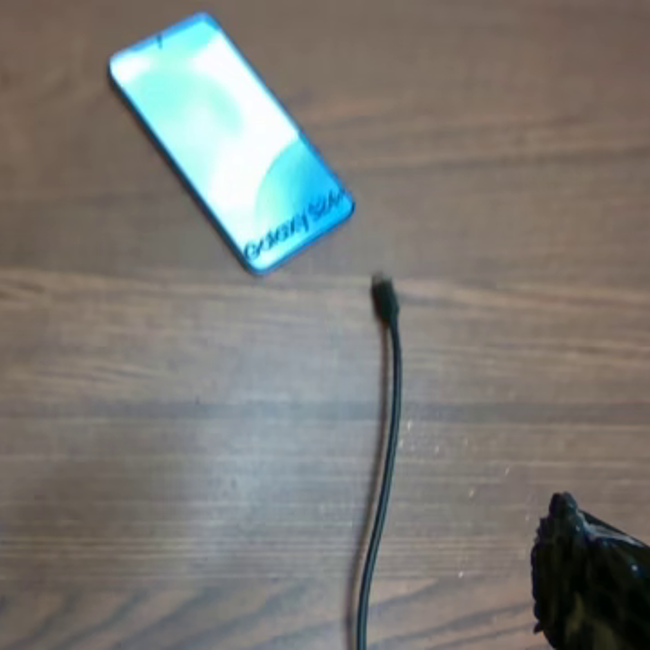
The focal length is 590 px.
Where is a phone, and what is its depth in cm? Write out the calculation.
Pixel: (275, 197)
Opposite edges: (158, 34), (308, 245)
Size in the image = sqrt((308 - 158)**2 + (245 - 34)**2) = 259 px
True size ~ 15.8 cm
Depth = focal length * true size / size in the image = 590 * 15.8 / 259 = 36.0 cm
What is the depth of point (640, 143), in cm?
39.3
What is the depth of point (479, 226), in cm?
36.0
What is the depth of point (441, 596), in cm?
30.2
